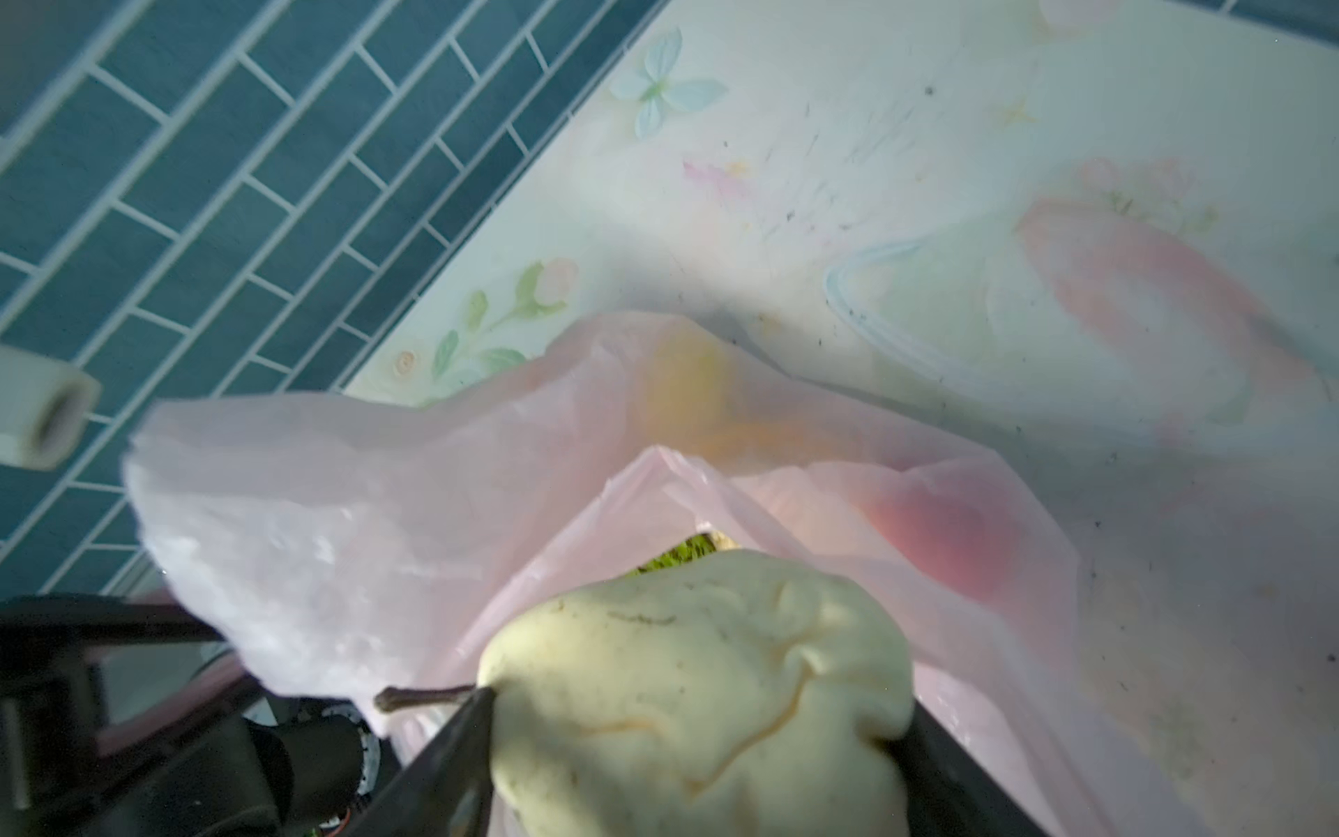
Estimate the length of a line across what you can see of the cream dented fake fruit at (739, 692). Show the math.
Actual size ≈ 7.1 cm
Edges: (494, 692), (912, 692)
Apparent size = 912 − 494 = 418 px
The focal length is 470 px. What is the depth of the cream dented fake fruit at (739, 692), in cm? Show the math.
Distance from the camera = focal length × actual size / apparent size = 470 × 7.1 / 418 = 8.0 cm
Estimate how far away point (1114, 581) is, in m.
0.258
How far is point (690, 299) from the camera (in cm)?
37.4
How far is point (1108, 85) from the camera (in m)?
0.328
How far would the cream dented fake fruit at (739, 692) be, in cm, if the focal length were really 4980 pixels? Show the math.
Distance from the camera = focal length × actual size / apparent size = 4980 × 7.1 / 418 = 84.6 cm
